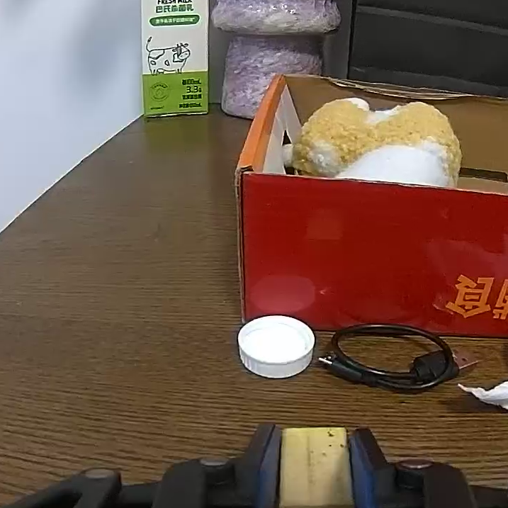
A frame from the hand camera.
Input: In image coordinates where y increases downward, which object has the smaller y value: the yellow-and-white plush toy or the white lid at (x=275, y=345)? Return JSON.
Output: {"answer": "the yellow-and-white plush toy"}
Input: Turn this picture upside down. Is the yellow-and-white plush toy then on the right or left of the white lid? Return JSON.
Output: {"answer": "left"}
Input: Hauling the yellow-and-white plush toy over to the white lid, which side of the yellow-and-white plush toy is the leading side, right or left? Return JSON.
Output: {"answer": "left"}
